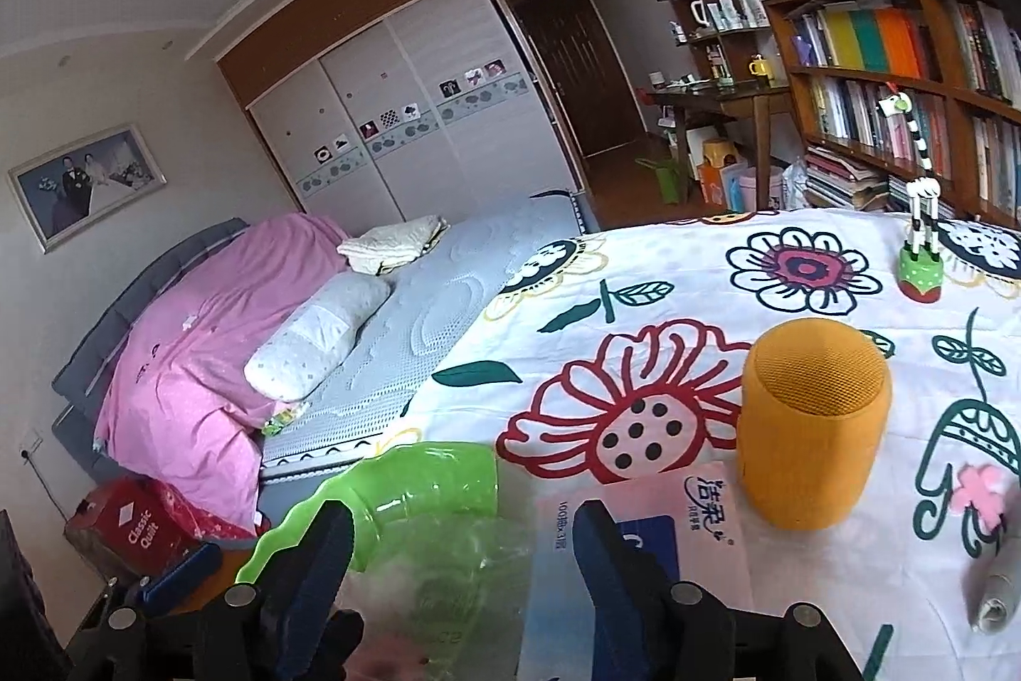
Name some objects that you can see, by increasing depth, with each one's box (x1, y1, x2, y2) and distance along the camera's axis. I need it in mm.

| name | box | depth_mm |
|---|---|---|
| orange cylindrical speaker | [737, 318, 892, 529] | 125 |
| green plastic basket | [236, 443, 497, 584] | 269 |
| pink flower | [496, 319, 750, 482] | 270 |
| pink blanket | [96, 213, 347, 532] | 1133 |
| clear plastic bag | [782, 157, 810, 211] | 1152 |
| red cardboard box | [65, 477, 199, 581] | 1219 |
| white pillow | [244, 272, 391, 402] | 1431 |
| bed | [52, 191, 596, 514] | 1551 |

